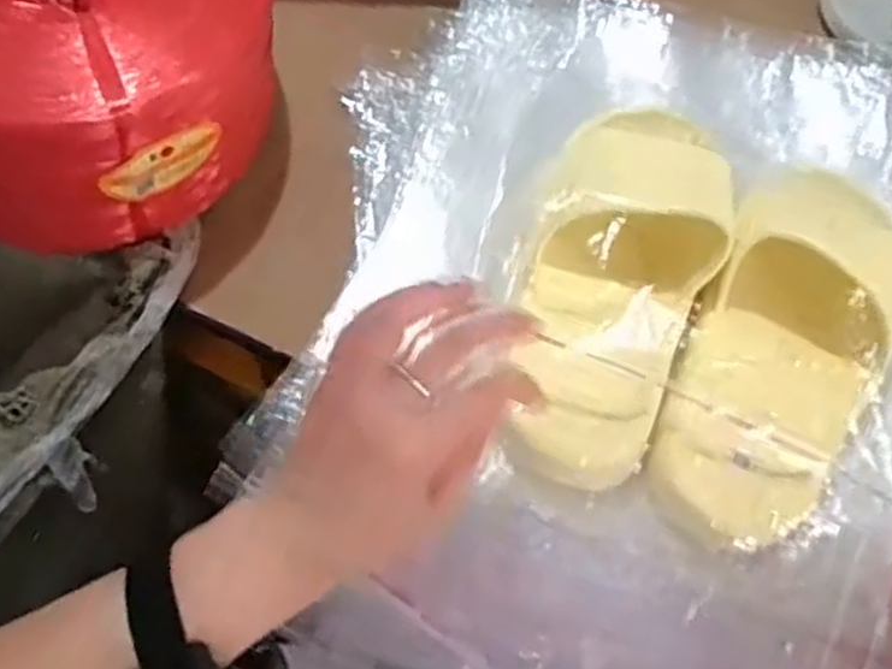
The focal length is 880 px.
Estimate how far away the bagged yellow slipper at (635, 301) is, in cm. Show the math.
Edge pixels: (679, 118), (537, 473)
Actual span across the line of sight: about 21.3 cm
Apparent span = sqrt((679 - 537)^2 + (473 - 118)^2) = 382 px
Distance = focal length * actual span / apparent span = 880 * 21.3 / 382 = 49.1 cm
